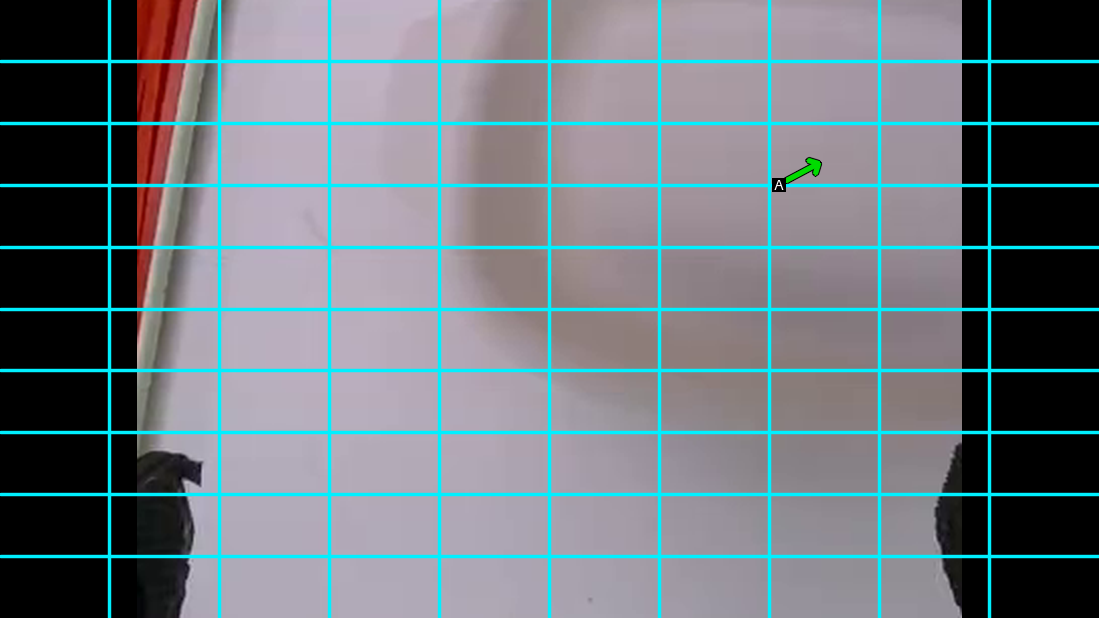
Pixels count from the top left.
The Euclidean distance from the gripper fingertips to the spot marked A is 18 cm.
